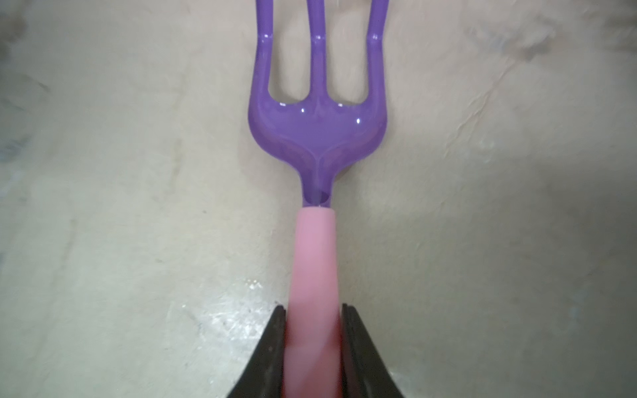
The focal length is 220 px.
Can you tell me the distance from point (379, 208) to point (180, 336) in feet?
0.44

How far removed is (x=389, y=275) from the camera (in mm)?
122

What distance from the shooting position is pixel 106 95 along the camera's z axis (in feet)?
0.52

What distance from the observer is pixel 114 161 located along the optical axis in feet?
0.49

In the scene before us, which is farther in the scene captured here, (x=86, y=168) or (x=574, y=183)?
(x=86, y=168)

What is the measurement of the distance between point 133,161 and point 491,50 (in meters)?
0.23

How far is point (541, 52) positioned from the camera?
0.409 feet

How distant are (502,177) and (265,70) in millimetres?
146

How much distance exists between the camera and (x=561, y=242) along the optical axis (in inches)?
4.49

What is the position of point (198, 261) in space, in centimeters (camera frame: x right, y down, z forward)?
(-7.0, 3.6, 13.5)

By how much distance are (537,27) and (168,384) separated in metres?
0.28

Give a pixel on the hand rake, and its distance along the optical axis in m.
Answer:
(317, 138), 0.122 m

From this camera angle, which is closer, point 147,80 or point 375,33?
point 375,33

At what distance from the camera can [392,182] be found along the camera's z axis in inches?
4.96

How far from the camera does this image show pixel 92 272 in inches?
5.60

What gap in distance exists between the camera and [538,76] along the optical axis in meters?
0.12

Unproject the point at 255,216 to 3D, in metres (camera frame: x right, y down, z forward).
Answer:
(-0.036, 0.011, 0.133)
